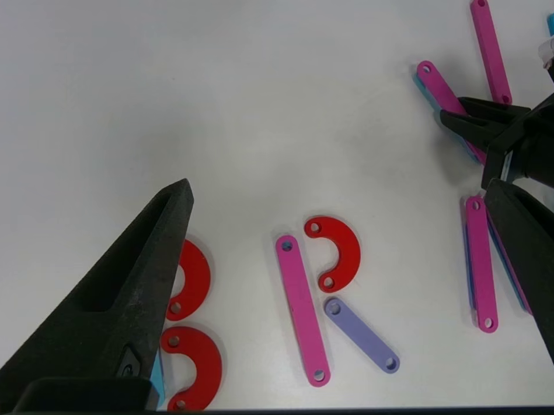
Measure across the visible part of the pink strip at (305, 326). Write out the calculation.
Actual size ≈ 13.0 cm
Endpoints: (284, 236), (320, 385)
Size in pixels = √((320 − 284)² + (385 − 236)²) = 153 px
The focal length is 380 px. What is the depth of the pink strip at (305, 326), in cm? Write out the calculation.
Depth = focal length × actual size / size in pixels = 380 × 13.0 / 153 = 32.3 cm
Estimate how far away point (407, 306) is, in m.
0.35
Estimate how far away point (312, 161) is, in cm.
35.5
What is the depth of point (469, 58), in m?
0.41
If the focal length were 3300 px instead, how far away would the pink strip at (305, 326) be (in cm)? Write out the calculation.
Depth = focal length × actual size / size in pixels = 3300 × 13.0 / 153 = 280.4 cm
